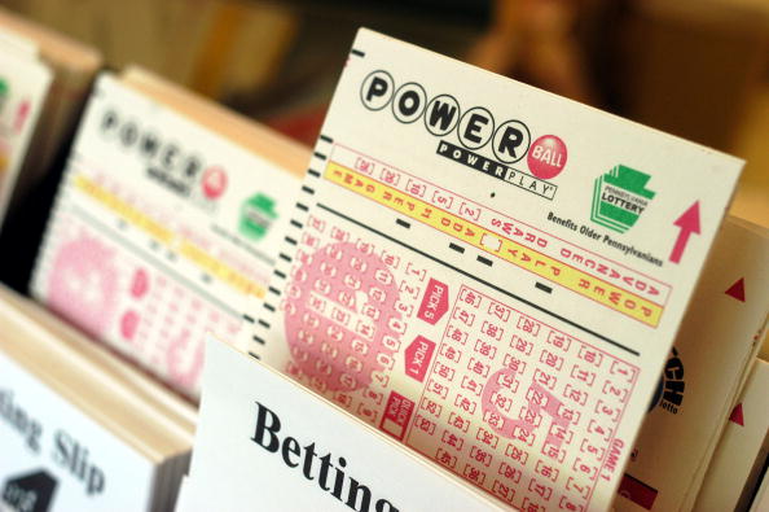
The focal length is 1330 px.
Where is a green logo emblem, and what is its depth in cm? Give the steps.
Location: (620, 198)
Edge pixels: (603, 226), (637, 171)
Size in pixels = √((637 - 603)² + (226 - 171)²) = 65 px
Physical size ≈ 1.3 cm
Distance from the camera = focal length × physical size / size in pixels = 1330 × 1.3 / 65 = 26.6 cm
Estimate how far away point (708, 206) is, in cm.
26.2
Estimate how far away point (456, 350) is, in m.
0.288
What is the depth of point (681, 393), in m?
0.286
